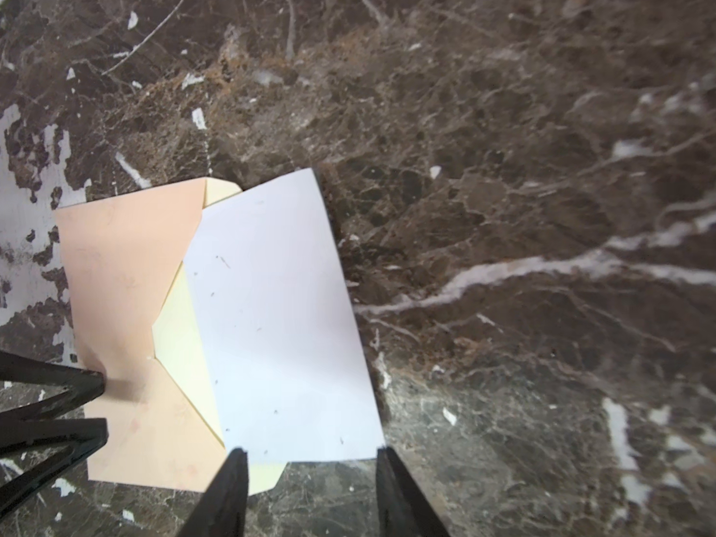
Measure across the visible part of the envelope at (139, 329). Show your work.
Actual size ≈ 16.6 cm
Edges: (132, 483), (147, 190)
Size in the image = sqrt((147 - 132)^2 + (483 - 190)^2) = 293 px
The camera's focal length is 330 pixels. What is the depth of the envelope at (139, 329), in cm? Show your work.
Distance from the camera = focal length * actual size / size in the image = 330 * 16.6 / 293 = 18.7 cm
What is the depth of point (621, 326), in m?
0.123
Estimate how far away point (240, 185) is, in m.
0.167
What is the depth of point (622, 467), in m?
0.126
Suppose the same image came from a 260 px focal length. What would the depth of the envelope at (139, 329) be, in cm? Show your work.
Distance from the camera = focal length * actual size / size in the image = 260 * 16.6 / 293 = 14.7 cm
